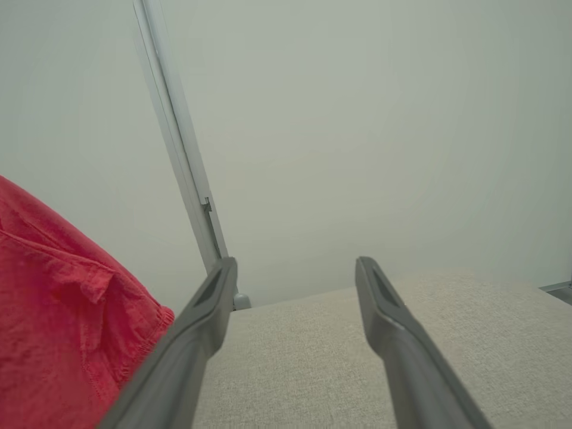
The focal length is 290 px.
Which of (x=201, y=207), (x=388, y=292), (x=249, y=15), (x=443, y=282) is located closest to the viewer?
(x=388, y=292)

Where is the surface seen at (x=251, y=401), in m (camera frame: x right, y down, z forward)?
(-0.031, 0.168, 0.250)

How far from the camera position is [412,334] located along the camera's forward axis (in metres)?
0.071

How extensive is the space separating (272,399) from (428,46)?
713 mm

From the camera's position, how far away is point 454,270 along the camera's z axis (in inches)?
17.29

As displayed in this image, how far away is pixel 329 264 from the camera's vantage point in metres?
0.742

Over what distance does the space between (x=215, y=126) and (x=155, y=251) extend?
0.331m

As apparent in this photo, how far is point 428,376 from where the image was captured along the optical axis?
0.195ft

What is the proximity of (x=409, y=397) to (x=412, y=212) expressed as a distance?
715mm

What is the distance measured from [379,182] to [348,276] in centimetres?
24.7

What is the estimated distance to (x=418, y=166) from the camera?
689 millimetres

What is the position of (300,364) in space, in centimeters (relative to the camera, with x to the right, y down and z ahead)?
(1.5, 15.2, 28.6)

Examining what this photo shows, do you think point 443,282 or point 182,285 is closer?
point 443,282

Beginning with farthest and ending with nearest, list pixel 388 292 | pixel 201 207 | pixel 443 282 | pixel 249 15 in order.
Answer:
pixel 201 207 → pixel 249 15 → pixel 443 282 → pixel 388 292

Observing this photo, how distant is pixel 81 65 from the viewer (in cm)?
61.3

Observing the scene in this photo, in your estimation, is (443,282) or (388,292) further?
(443,282)

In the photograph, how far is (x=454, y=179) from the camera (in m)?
0.698

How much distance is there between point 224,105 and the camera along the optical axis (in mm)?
645

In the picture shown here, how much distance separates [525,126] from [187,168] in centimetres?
78.0

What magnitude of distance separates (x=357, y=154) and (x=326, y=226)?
180mm

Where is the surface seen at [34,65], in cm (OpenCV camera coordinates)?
(-50.8, -30.3, 60.6)

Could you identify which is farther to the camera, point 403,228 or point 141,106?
point 403,228

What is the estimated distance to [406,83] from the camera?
0.646 meters
